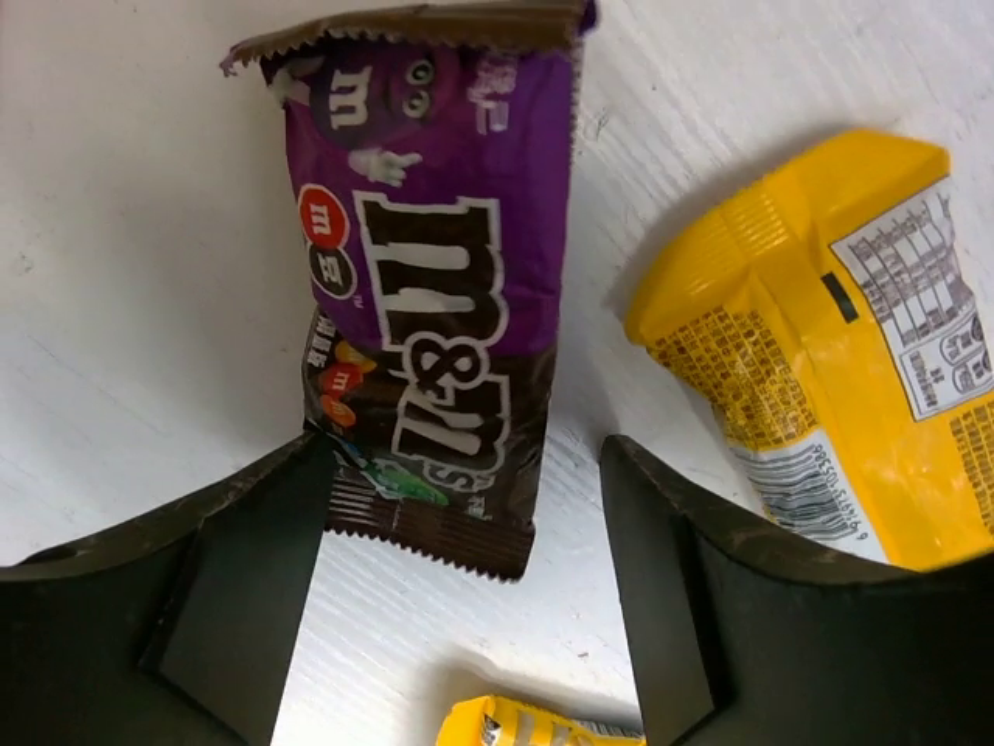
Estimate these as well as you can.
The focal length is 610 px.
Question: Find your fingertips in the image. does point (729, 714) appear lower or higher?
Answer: Point (729, 714) is lower in the image.

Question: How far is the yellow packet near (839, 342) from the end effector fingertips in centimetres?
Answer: About 8.4 centimetres from the yellow packet near (839, 342).

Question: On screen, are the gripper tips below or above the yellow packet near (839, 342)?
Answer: The gripper tips appear below the yellow packet near (839, 342) in the picture.

